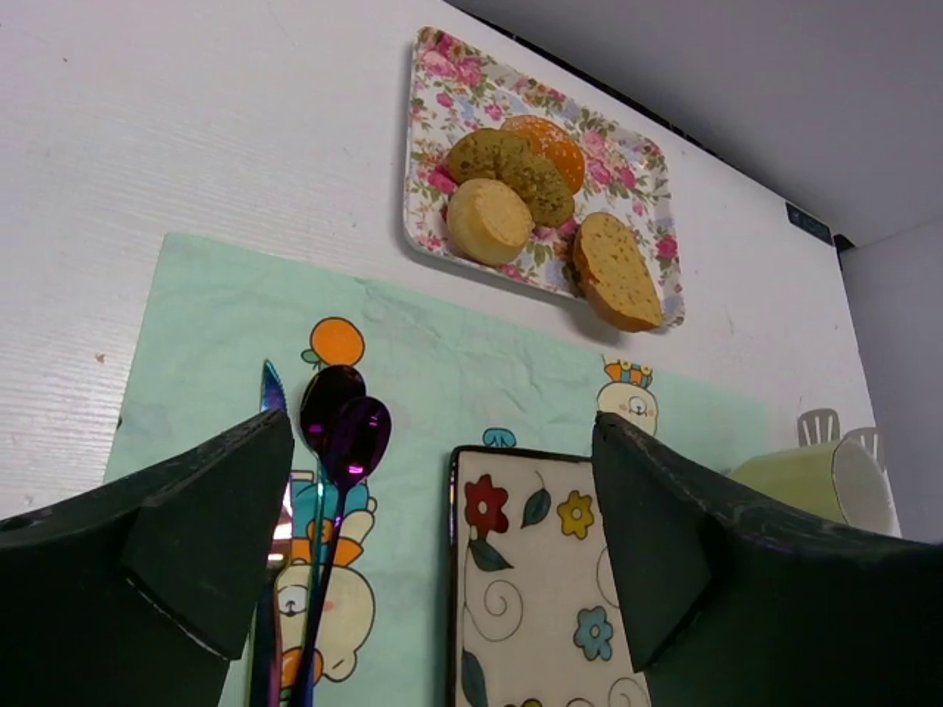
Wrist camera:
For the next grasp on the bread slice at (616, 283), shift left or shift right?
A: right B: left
A: right
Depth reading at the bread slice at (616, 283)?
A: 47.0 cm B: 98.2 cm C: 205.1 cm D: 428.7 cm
A: 47.0 cm
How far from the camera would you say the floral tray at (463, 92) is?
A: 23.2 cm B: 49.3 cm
B: 49.3 cm
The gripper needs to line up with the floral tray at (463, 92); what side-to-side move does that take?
0.5 cm right.
